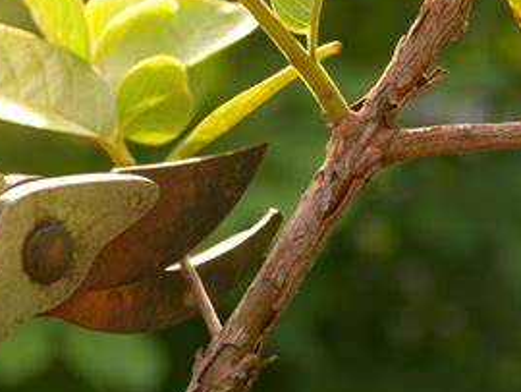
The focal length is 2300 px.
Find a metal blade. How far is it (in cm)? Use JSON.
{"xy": [170, 286], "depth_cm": 56.4}
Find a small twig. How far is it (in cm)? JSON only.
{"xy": [201, 296], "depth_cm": 54.2}
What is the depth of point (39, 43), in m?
0.521
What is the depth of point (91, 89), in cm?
52.4
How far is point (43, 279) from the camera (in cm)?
53.7
